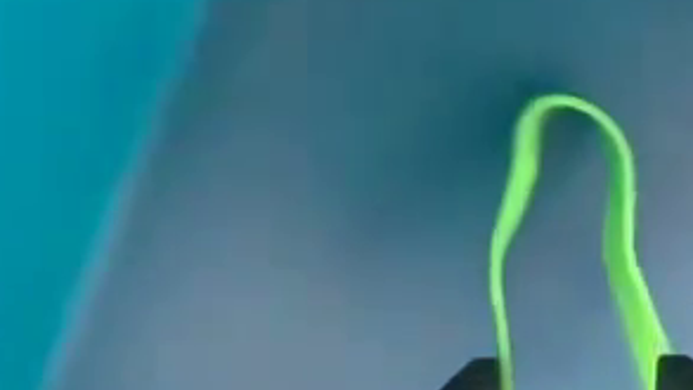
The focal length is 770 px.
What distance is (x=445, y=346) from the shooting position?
0.131 meters

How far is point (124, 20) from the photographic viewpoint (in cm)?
11.5

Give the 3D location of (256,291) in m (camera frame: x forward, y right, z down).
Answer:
(0.129, -0.014, 0.016)

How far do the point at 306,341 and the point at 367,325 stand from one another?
0.42 inches

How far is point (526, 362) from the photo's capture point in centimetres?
13.2

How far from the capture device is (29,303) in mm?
131

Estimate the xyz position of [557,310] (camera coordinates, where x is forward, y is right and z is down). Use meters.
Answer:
(0.128, 0.036, 0.020)

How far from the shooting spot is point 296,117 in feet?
0.390

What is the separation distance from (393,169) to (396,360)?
0.114 feet

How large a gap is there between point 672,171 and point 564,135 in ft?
0.063

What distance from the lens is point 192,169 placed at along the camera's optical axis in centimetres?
12.3

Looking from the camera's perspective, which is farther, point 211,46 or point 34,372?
point 34,372

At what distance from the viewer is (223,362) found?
134 mm

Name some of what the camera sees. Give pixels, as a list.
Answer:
- bright green rubber band (497,287)

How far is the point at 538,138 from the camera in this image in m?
0.117

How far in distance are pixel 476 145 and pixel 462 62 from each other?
0.013m
